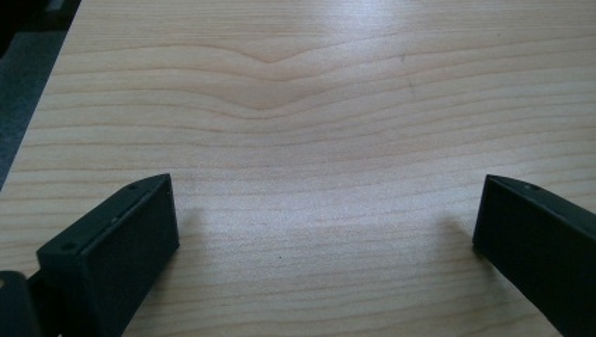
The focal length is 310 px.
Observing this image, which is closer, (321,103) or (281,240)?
(281,240)

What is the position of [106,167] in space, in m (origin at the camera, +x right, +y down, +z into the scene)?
(-0.068, 0.000, 0.107)

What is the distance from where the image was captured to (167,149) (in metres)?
0.11

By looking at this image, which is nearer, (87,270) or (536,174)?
(87,270)

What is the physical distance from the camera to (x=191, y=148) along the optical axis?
0.364ft

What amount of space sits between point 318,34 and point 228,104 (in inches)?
2.11

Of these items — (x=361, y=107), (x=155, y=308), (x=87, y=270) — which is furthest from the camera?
(x=361, y=107)

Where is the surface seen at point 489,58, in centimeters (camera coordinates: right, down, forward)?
(8.3, -4.8, 13.1)

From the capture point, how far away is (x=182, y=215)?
0.328 feet

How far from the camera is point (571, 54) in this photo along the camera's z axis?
5.19 inches

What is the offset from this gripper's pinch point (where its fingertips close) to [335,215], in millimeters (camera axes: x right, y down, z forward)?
(3, 8, -13)

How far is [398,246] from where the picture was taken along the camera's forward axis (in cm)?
9.6

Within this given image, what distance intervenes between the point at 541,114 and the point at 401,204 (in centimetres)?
7.1

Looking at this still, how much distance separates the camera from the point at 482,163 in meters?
0.11

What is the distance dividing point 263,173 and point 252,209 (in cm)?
1.4

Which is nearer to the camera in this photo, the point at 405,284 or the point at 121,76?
the point at 405,284

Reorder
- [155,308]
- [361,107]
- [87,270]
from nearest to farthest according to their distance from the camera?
[87,270], [155,308], [361,107]

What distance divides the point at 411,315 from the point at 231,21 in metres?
0.14

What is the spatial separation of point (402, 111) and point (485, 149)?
3.3 cm

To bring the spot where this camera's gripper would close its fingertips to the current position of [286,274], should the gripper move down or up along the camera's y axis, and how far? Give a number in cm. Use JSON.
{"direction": "down", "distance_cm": 2.5}

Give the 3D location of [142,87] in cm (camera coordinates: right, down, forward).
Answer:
(-6.3, -3.3, 12.3)

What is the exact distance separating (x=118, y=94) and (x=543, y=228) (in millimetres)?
143

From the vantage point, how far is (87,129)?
0.374 feet

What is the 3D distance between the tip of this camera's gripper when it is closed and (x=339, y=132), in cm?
2.2

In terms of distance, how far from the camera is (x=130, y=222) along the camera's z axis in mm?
64

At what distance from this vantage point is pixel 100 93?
0.399 ft

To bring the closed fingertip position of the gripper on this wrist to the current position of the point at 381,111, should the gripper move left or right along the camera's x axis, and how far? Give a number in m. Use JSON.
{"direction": "right", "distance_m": 0.023}
